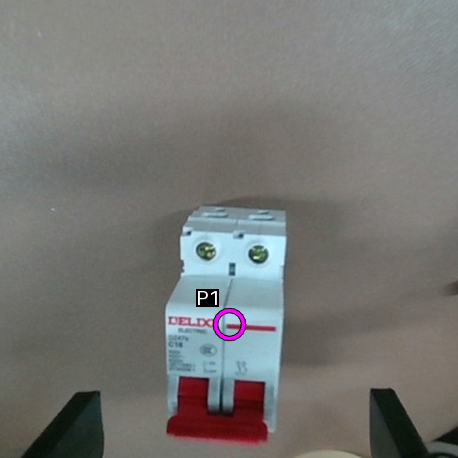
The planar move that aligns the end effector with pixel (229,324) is 0.1 centimetres left and 3.2 centimetres up.
